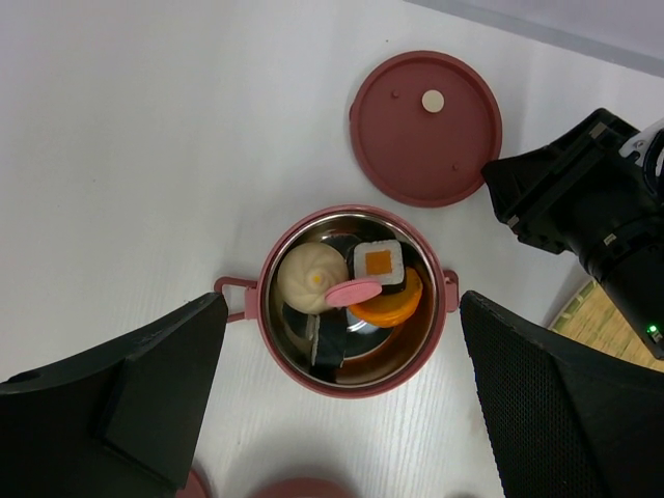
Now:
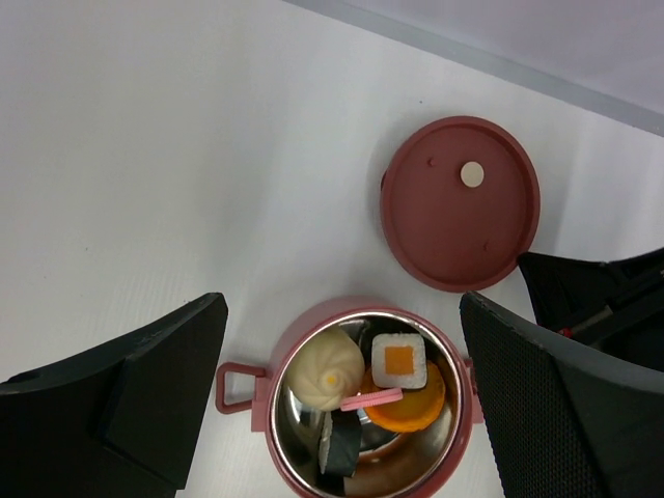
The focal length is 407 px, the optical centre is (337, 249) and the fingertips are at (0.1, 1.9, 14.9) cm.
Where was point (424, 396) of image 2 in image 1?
[404, 294]
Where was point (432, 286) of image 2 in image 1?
[405, 203]
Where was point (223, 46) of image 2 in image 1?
out of view
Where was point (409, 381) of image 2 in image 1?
[388, 278]
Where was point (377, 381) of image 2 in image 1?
[358, 279]
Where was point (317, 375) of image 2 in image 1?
[304, 275]
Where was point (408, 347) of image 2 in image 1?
[386, 250]
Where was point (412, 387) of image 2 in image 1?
[391, 283]
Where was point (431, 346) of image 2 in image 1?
[407, 248]
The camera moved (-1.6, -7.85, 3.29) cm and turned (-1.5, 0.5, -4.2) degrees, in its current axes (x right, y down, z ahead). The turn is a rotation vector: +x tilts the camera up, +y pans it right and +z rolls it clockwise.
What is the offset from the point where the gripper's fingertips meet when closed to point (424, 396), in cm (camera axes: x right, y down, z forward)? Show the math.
Same point in image 1: (404, 294)
Lens distortion: small
Without the rotation = (404, 294) rotated by (1.5, -0.5, 4.2) degrees = (397, 288)
Disparity in y = 288 - 396 = -108 px
Pixels from centre = 288 - 249 = 39 px
Depth = (focal length * move down - pixels from centre * move ahead) / disparity = (407 * (-7.85) - 39 * 3.29) / (-108) = (-3194.95 - 128.31) / (-108) = -3323.26 / (-108) = 30.8 cm
Right of the camera = (x - centre x) * depth / focal length = (424 - 337) * 30.8 / 407 = 6.6 cm
Down from the camera = (y - centre y) * depth / focal length = (396 - 249) * 30.8 / 407 = 11.1 cm
Offset = (right, down, depth) - fingertips = (6.6, 11.1, 30.8) - (0.1, 1.9, 14.9) = (6.5, 9.2, 15.9) cm
Would closing now pinch that exact spot? no
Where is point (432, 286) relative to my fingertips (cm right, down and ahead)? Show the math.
Same point in image 1: (405, 203)
Lens distortion: small
Without the rotation = (405, 203) rotated by (1.5, -0.5, 4.2) degrees = (405, 197)
Disparity in y = 197 - 286 = -89 px
Pixels from centre = 197 - 249 = -52 px
Depth = (focal length * move down - pixels from centre * move ahead) / disparity = (407 * (-7.85) - (-52) * 3.29) / (-89) = (-3194.95 - (-171.08)) / (-89) = -3023.87 / (-89) = 34.0 cm
Right of the camera = (x - centre x) * depth / focal length = (432 - 337) * 34.0 / 407 = 7.9 cm
Down from the camera = (y - centre y) * depth / focal length = (286 - 249) * 34.0 / 407 = 3.1 cm
Offset = (right, down, depth) - fingertips = (7.9, 3.1, 34.0) - (0.1, 1.9, 14.9) = (7.8, 1.2, 19.1) cm
Would closing now pinch that exact spot? no
